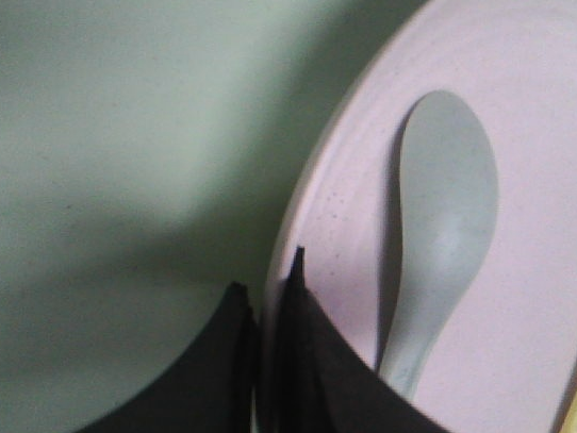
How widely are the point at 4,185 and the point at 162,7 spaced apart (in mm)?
59

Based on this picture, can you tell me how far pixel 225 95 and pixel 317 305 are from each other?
0.216ft

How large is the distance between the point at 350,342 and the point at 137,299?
68 millimetres

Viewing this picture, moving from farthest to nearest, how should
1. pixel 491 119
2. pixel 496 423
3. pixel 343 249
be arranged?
pixel 496 423, pixel 491 119, pixel 343 249

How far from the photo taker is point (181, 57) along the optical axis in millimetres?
136

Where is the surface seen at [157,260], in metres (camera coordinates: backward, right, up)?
(-0.133, -0.034, -0.011)

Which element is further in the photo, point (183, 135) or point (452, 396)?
point (452, 396)

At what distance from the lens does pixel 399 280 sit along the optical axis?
17.2cm

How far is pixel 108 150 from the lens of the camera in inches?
4.98

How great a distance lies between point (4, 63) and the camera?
0.12 meters

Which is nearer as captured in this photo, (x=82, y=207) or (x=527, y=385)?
(x=82, y=207)

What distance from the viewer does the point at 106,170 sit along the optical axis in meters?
0.13

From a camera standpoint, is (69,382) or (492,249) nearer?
(69,382)

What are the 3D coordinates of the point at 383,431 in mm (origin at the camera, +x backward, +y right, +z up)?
(-68, 12, -27)

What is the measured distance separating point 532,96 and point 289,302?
129 mm

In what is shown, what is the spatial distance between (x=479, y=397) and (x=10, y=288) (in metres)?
0.16

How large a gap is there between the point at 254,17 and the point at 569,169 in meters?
0.13

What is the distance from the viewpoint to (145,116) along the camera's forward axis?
0.13 m

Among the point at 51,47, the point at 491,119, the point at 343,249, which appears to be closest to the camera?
the point at 51,47

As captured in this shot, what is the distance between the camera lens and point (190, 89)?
138 mm

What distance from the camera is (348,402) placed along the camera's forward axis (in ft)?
0.25

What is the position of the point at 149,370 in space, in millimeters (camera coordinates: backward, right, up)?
(-133, -35, -39)

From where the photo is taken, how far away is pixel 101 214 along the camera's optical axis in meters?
0.13
